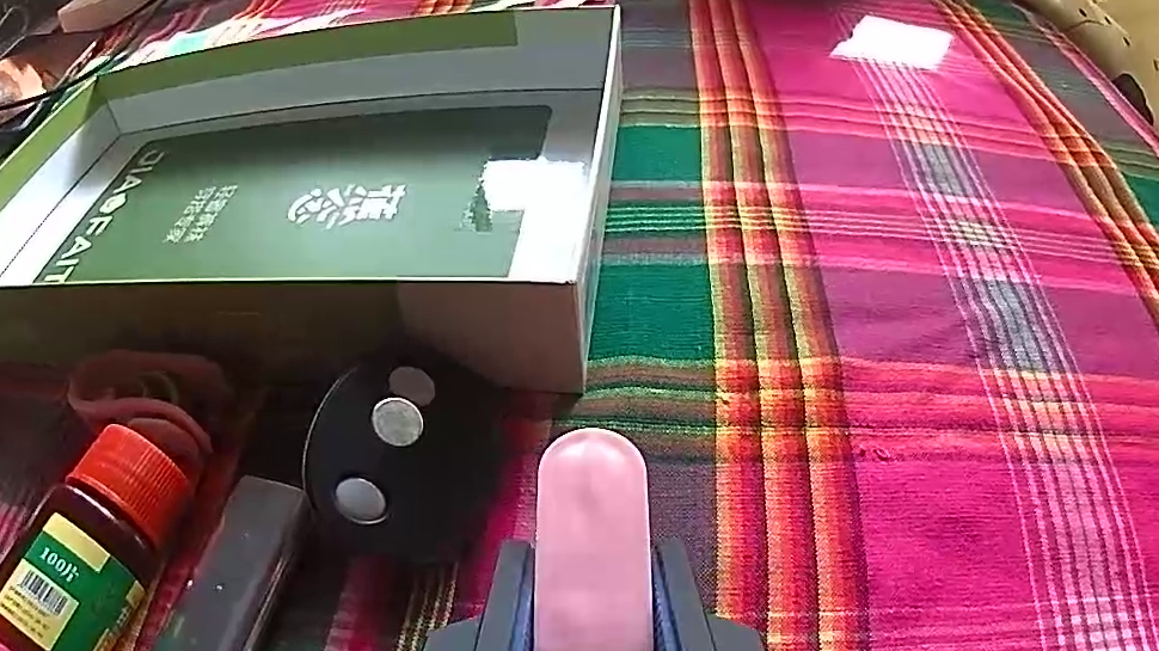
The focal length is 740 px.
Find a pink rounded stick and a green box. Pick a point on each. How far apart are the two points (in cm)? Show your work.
Pink rounded stick: pixel (590, 486), depth ~ 11.8 cm
Green box: pixel (305, 201), depth ~ 23.2 cm
Difference in the image plane ~ 12.3 cm
Depth difference = 23.2 - 11.8 = 11.4 cm
Straight-line distance = sqrt(difference in the image plane**2 + depth difference**2) = sqrt(12.3**2 + 11.4**2) = 16.8 cm
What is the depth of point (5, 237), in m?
0.225
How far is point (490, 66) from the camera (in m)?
0.257
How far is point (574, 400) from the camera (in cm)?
17.1
